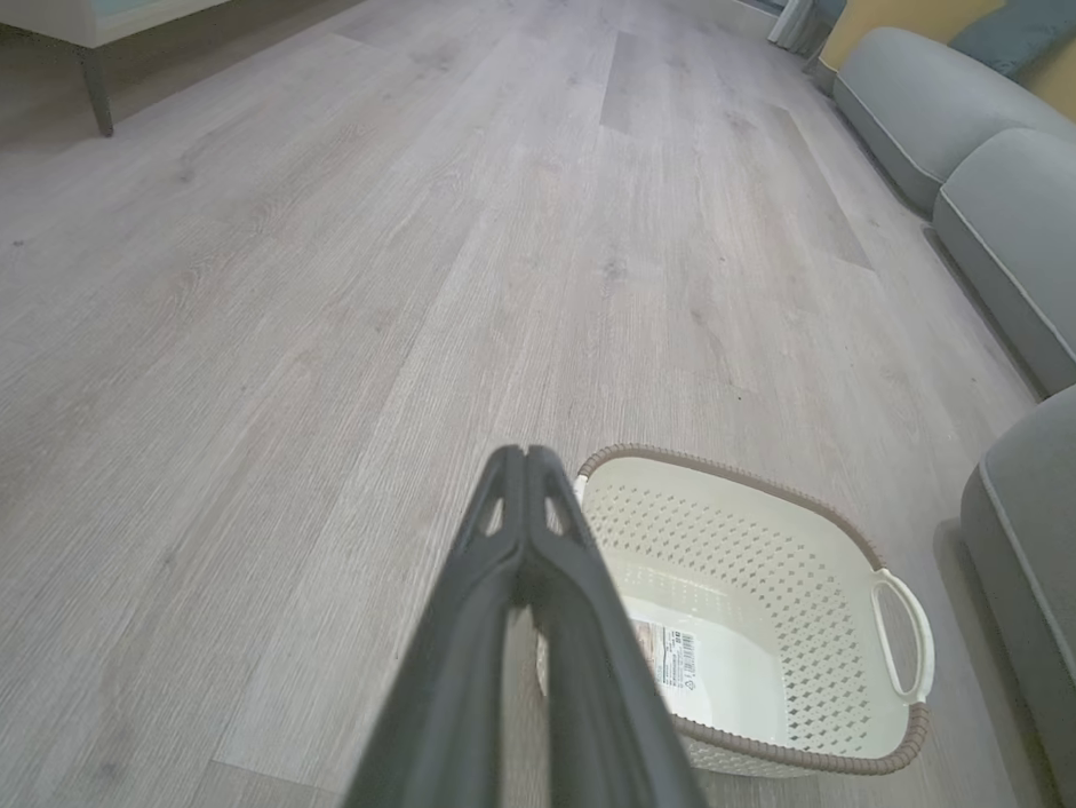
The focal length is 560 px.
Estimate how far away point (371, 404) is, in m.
0.68
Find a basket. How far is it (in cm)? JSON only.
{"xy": [750, 576], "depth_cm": 59.5}
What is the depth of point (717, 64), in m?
2.52
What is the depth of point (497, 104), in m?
1.44
